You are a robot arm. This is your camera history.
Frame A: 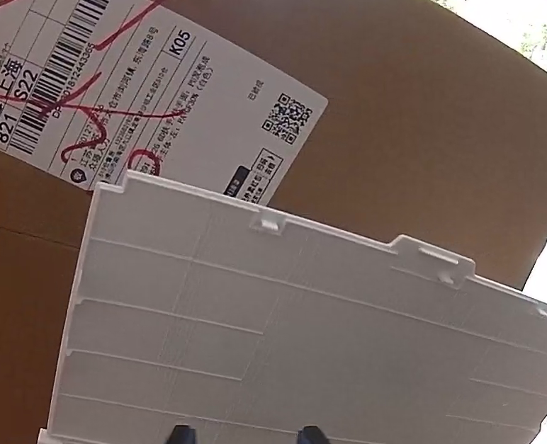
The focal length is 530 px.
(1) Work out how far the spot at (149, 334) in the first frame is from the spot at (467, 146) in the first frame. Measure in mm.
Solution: 154 millimeters
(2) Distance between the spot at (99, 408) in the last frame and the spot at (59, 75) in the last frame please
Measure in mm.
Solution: It's about 120 millimeters.
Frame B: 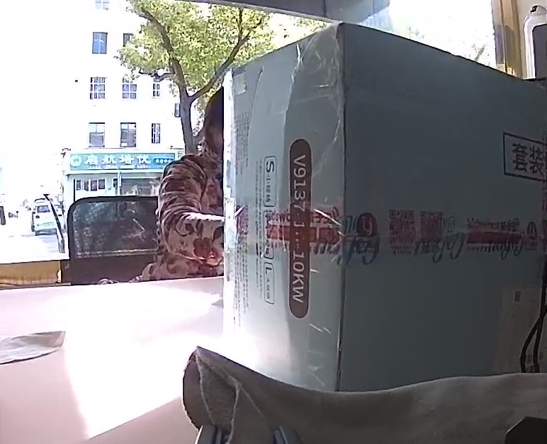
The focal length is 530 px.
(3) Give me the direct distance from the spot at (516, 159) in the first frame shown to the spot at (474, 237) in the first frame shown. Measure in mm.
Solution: 42 millimeters or so.
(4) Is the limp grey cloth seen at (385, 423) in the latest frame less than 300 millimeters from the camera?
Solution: yes
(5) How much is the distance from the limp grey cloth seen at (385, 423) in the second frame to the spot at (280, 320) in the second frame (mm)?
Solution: 222 millimeters or so.
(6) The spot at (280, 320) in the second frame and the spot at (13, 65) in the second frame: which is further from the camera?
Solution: The spot at (13, 65) in the second frame, I'd say.
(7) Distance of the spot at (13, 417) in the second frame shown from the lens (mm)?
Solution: Close to 348 millimeters.
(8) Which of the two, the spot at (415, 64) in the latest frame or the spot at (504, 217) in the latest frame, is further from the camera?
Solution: The spot at (504, 217) in the latest frame.
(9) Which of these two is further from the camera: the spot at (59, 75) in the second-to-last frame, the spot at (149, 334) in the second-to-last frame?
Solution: The spot at (59, 75) in the second-to-last frame is further.
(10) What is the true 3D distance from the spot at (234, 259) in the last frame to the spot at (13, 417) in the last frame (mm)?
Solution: Straight line: 221 millimeters.
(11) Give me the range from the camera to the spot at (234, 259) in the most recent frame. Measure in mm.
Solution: The spot at (234, 259) in the most recent frame sits about 441 millimeters away.
